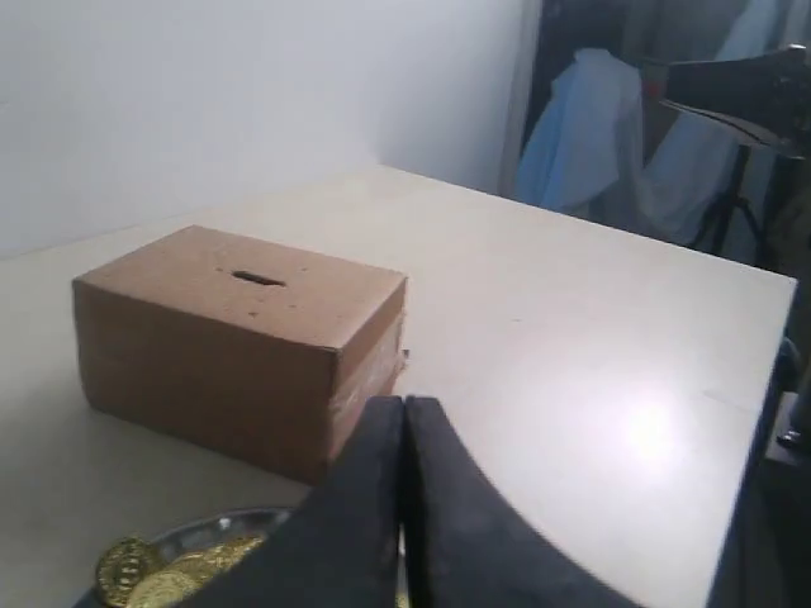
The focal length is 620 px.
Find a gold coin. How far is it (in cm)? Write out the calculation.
Pixel: (131, 560)
Edges: (105, 553), (137, 583)
Size in pixels = sqrt((137 - 105)^2 + (583 - 553)^2) = 44 px
True size ≈ 2.2 cm
Distance from the camera = focal length * true size / size in pixels = 620 * 2.2 / 44 = 31.0 cm
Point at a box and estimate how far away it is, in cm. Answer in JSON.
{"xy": [243, 347], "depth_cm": 37.7}
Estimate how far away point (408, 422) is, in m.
0.103
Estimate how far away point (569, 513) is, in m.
0.404
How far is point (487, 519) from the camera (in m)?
0.076
